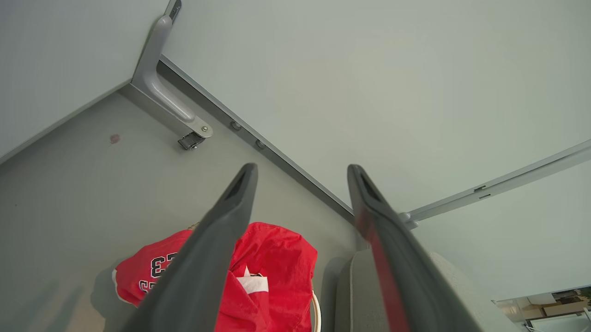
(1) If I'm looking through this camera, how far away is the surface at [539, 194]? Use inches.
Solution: About 27.3 in.
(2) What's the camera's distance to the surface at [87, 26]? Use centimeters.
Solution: That's 26.9 cm.
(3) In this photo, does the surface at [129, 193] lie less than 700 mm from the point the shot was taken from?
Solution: Yep
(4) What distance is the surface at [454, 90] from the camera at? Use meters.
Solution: The camera is 0.527 m from the surface at [454, 90].
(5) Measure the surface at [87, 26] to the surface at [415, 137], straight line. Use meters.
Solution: Somewhere around 0.705 m.
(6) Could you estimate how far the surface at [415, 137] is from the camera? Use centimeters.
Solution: It's 62.8 cm away.
